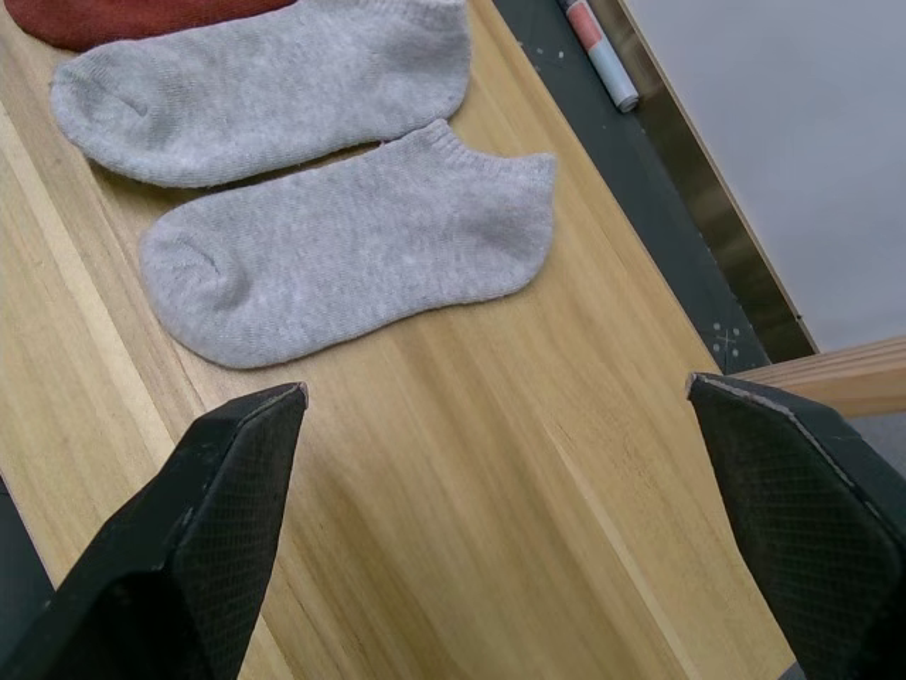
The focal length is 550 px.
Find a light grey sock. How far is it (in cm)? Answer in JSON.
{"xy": [234, 99], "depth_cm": 20.9}
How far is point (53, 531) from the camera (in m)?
0.168
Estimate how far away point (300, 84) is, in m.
0.218
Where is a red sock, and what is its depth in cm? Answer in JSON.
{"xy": [71, 24], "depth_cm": 21.0}
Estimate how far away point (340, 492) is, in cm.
18.9
